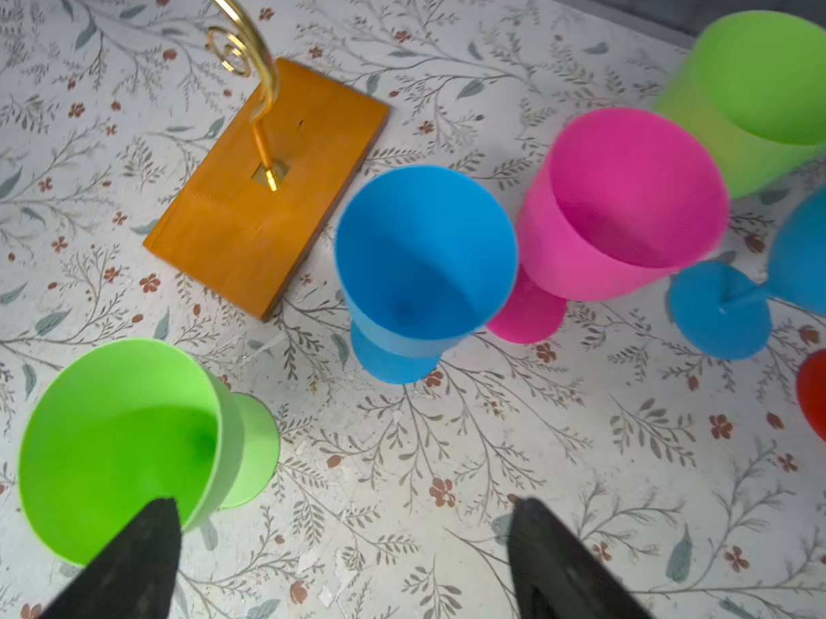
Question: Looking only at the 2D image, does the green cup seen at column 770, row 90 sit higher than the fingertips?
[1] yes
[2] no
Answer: 1

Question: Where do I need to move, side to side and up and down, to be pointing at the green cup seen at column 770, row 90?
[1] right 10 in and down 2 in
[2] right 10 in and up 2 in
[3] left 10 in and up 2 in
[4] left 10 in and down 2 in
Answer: 2

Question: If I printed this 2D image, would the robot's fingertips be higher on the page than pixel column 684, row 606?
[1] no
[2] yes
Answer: 2

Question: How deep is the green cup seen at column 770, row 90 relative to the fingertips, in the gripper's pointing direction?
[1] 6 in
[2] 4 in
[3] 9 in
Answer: 3

